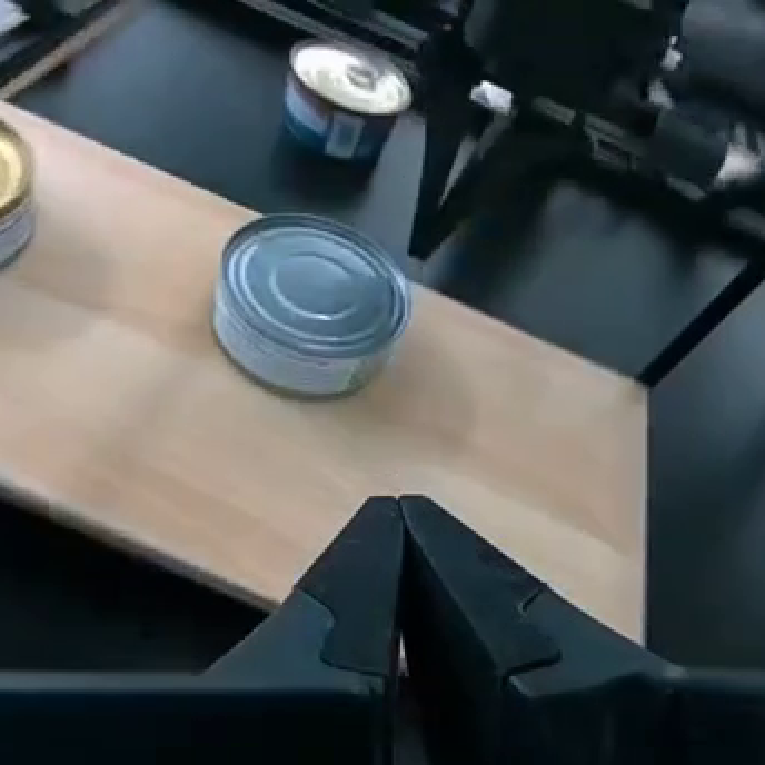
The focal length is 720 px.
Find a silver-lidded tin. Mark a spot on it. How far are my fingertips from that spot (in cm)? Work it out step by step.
Where the fingertips would meet: at (404, 532), depth: about 11.0 cm
Silver-lidded tin: at (314, 299), depth: about 31.7 cm
Forward = object depth - fingertip depth = 31.7 - 11.0 = 20.7 cm
Right of the fingertips: about -2.0 cm
Down from the fingertips: about -6.6 cm
Straight-line distance = sqrt(forward^2 + right^2 + down^2) = sqrt(20.7^2 + (-2.0)^2 + (-6.6)^2) = 21.8 cm
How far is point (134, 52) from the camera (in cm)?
53.4
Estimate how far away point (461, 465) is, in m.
0.32
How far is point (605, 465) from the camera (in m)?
0.35
